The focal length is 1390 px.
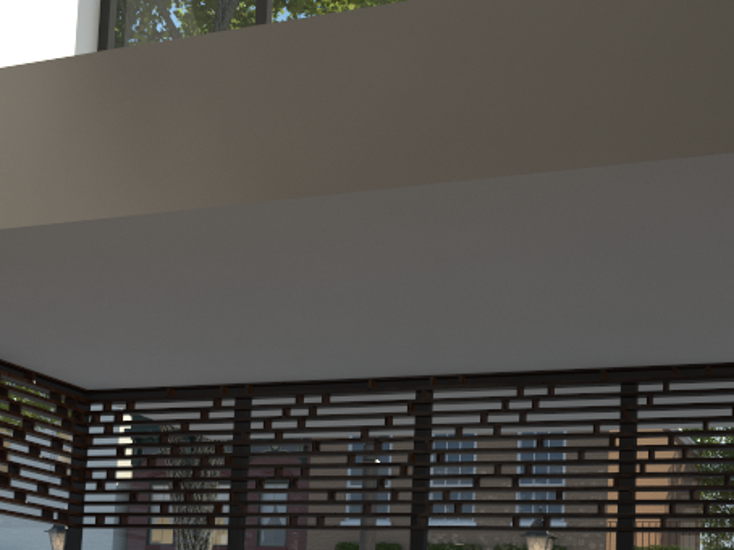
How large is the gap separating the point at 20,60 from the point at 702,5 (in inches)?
150

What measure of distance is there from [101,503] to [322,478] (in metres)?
1.13

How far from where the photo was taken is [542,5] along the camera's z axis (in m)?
3.65

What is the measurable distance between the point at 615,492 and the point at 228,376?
174 centimetres

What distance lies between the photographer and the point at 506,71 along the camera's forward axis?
11.9 feet

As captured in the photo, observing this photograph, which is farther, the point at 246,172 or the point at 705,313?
the point at 705,313

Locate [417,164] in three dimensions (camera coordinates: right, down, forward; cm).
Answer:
(13, -27, 366)

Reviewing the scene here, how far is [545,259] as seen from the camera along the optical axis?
424 centimetres

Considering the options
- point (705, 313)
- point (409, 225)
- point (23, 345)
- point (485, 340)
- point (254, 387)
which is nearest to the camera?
point (409, 225)

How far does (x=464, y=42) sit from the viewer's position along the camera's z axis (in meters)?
3.70

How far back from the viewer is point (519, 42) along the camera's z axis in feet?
12.0

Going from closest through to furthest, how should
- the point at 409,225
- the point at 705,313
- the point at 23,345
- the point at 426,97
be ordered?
the point at 426,97 < the point at 409,225 < the point at 705,313 < the point at 23,345

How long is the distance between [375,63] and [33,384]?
2.97 metres

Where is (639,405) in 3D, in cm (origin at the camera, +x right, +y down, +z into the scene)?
(107, 52, 555)

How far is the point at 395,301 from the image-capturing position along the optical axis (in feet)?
15.6

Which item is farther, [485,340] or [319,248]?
[485,340]

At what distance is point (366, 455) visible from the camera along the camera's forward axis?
5.96m

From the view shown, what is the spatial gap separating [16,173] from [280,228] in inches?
31.8

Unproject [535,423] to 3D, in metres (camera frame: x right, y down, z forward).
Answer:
(0.69, 0.60, 5.69)

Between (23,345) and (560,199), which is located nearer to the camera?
(560,199)

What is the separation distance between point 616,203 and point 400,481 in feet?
8.15

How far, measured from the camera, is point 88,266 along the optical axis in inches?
176

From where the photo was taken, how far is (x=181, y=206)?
12.8 feet
